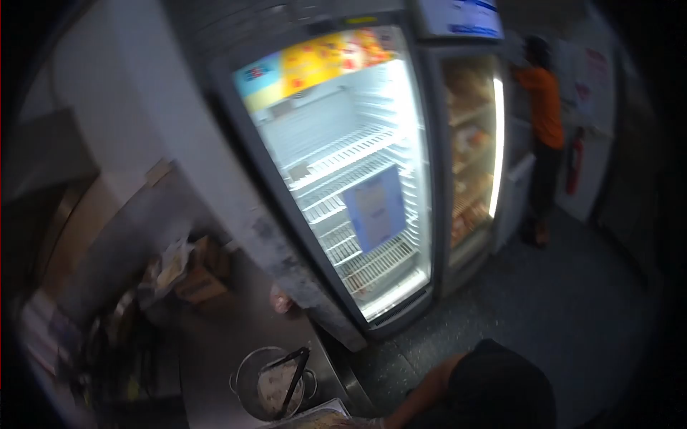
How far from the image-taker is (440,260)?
1138 millimetres

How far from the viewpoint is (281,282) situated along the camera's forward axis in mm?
732

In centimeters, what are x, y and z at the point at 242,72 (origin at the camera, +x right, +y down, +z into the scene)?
(-19.9, -32.1, 37.7)

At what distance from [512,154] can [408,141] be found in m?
0.789

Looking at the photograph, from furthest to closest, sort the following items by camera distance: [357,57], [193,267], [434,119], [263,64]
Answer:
[193,267] > [434,119] > [357,57] > [263,64]

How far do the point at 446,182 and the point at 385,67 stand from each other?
47.8 centimetres

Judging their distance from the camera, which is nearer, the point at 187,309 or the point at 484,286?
the point at 187,309

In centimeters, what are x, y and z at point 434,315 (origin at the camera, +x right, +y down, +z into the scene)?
(72.2, 69.4, 133.3)

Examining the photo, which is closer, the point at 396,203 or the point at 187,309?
the point at 396,203

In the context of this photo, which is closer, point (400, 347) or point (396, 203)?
point (396, 203)

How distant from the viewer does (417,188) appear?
2.870 feet

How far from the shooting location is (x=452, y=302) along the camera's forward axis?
1.332 metres

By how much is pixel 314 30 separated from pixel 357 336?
1.388 metres

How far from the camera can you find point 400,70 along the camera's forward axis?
543mm

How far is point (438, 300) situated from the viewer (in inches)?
53.35

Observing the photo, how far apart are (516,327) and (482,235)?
78.6 centimetres

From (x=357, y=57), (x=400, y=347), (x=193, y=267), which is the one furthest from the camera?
(x=400, y=347)

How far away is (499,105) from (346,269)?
49.50 inches

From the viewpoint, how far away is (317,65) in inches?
16.93

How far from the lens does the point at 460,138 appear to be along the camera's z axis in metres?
0.703

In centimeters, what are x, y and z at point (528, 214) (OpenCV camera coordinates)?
(145.4, -2.4, 115.1)

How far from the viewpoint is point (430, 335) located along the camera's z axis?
125.0 cm

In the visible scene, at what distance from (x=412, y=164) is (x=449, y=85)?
0.342m
